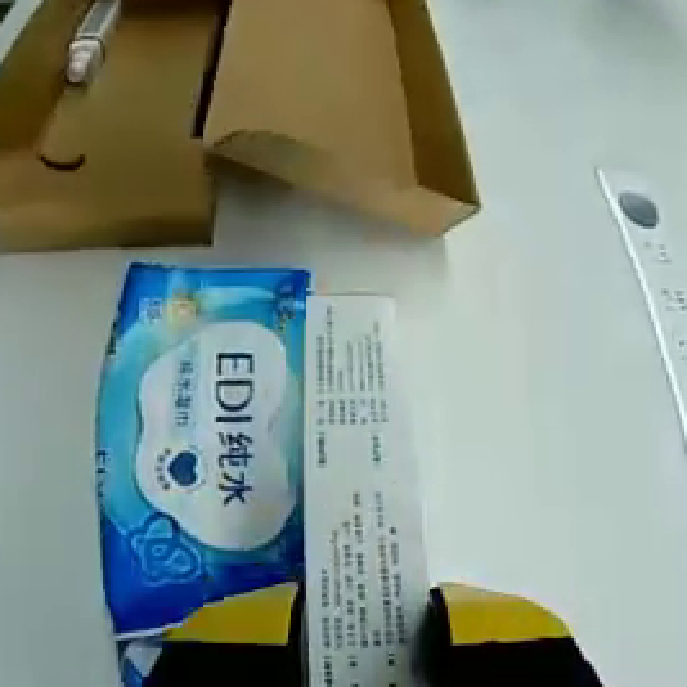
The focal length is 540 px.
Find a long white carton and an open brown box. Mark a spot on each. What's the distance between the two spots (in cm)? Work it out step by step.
Long white carton: at (366, 490), depth ≈ 12.2 cm
Open brown box: at (101, 114), depth ≈ 35.7 cm
Offset across the image ≈ 30.1 cm
Depth offset = 35.7 - 12.2 = 23.5 cm
Distance = sqrt(offset across the image^2 + depth offset^2) = sqrt(30.1^2 + 23.5^2) = 38.2 cm
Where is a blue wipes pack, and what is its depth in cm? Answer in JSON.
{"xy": [201, 441], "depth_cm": 24.0}
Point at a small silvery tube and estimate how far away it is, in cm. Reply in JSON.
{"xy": [91, 32], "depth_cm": 36.0}
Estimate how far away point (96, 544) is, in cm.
24.2
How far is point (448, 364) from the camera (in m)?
0.315
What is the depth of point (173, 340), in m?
0.260
